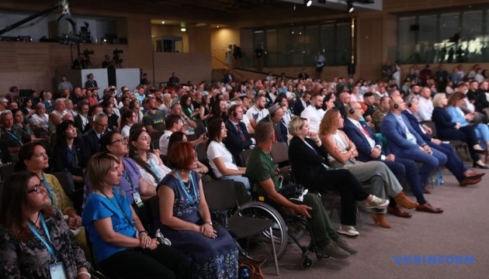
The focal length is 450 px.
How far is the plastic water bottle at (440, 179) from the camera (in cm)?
600.6
